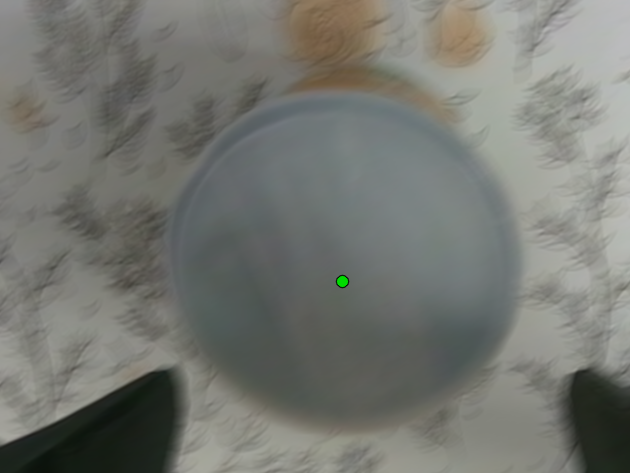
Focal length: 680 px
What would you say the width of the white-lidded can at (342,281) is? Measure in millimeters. 74 millimetres
